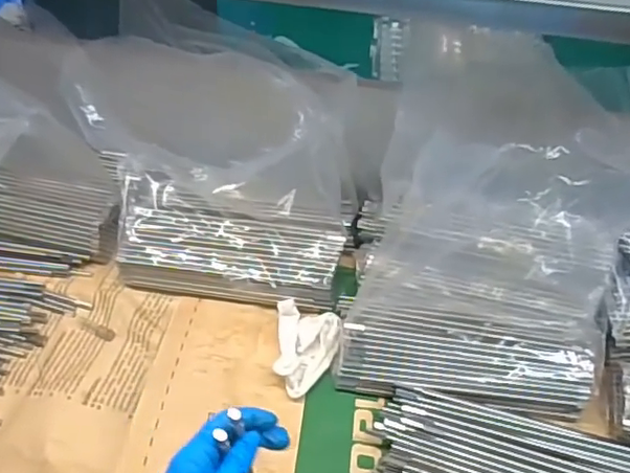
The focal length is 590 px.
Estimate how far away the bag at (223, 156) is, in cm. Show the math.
Opposite edges: (82, 129), (341, 129)
Actual size ~ 31.7 cm
Size in pixels = 341 - 82 = 259 px
Depth = focal length * actual size / size in pixels = 590 * 31.7 / 259 = 72.2 cm
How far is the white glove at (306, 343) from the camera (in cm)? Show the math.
Opposite edges: (294, 300), (287, 394)
Actual size ~ 11.7 cm
Size in pixels = sqrt((294 - 287)**2 + (394 - 300)**2) = 94 px
Depth = focal length * actual size / size in pixels = 590 * 11.7 / 94 = 73.4 cm
